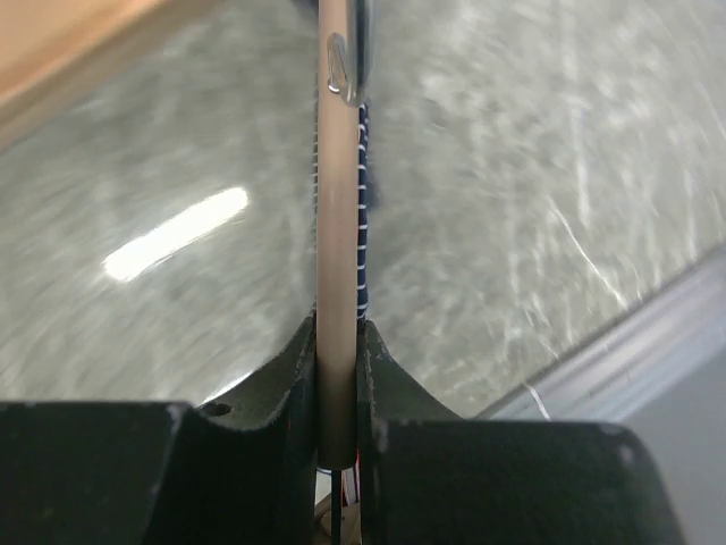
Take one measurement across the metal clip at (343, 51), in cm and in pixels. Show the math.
Physical size ≈ 1.1 cm
Edge pixels: (327, 50), (370, 53)
Apparent size = √((370 - 327)² + (53 - 50)²) = 43 px
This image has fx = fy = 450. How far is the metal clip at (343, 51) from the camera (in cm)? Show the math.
Distance from the camera = focal length · physical size / apparent size = 450 · 1.1 / 43 = 11.5 cm
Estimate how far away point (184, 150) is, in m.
0.357
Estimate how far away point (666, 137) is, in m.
0.447
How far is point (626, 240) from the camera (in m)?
0.446
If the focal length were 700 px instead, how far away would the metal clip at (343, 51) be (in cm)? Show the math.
Distance from the camera = focal length · physical size / apparent size = 700 · 1.1 / 43 = 17.9 cm
